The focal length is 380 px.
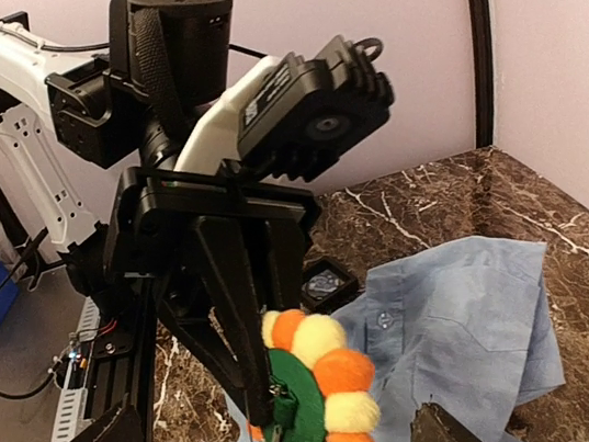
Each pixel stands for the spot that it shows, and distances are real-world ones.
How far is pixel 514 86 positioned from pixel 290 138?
0.697m

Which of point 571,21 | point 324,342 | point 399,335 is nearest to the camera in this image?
point 324,342

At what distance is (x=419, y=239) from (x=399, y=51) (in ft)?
1.178

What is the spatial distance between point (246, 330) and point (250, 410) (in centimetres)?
3.2

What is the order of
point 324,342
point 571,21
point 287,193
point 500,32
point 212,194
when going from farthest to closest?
point 500,32 > point 571,21 > point 287,193 > point 212,194 > point 324,342

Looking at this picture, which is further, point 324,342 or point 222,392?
point 222,392

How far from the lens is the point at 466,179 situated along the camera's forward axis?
2.097 ft

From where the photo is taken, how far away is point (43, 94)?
227 mm

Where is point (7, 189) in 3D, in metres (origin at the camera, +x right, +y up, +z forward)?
(-0.564, 0.069, 0.588)

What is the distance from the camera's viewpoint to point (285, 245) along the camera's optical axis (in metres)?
0.159

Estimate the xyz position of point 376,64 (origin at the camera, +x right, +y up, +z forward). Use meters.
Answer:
(0.152, 0.288, 0.641)

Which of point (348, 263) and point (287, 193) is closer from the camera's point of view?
point (287, 193)

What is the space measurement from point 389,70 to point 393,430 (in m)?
0.621

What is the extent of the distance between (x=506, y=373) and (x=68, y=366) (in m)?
0.540

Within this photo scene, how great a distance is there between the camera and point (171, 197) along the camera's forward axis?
0.455ft

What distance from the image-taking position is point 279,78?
11.6 centimetres

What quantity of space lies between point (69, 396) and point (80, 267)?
181mm

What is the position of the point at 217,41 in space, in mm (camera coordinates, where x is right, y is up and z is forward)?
(-37, 90, 171)

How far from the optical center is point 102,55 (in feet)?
0.768

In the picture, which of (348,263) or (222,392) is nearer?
(222,392)

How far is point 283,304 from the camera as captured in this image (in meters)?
0.144

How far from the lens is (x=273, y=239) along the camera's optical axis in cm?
15.6

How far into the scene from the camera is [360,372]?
4.01 inches
